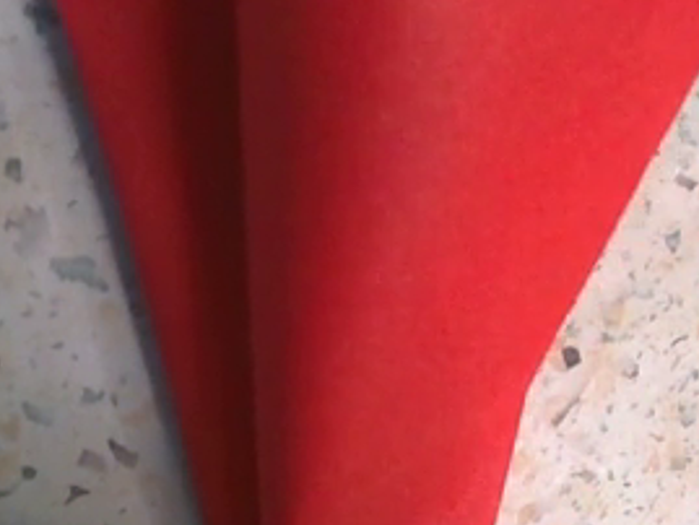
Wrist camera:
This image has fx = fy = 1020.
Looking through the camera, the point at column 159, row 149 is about 74mm away.
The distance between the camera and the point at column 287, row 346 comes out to 79mm.
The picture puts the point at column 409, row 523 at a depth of 87mm.
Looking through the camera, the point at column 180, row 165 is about 75mm away.
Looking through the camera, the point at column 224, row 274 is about 77mm away.
